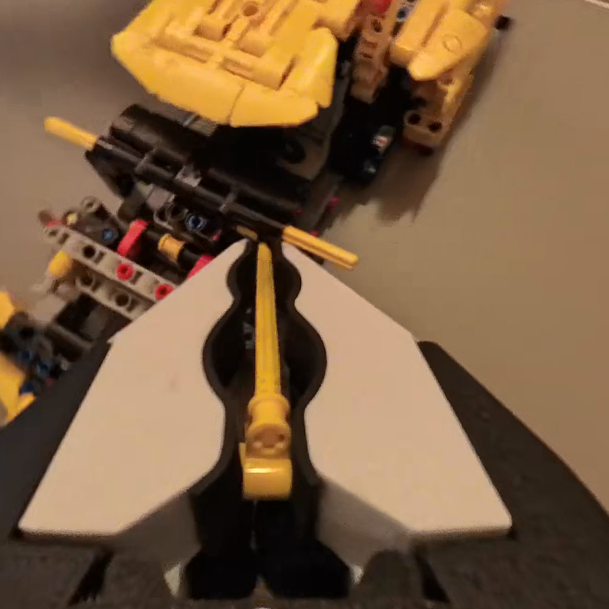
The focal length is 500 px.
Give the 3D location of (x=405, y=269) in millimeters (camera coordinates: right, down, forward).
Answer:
(37, -13, 189)

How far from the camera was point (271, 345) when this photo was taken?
0.103 metres

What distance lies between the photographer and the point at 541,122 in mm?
205

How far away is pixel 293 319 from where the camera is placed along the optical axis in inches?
4.12

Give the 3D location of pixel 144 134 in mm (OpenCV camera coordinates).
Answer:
(-54, -57, 164)

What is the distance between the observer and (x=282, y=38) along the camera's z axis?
0.465 ft

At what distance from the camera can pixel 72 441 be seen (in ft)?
0.241

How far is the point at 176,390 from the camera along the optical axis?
8.4 cm

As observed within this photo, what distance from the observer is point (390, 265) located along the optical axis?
18.9cm

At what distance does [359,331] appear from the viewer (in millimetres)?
100

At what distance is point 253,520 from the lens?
0.165 metres
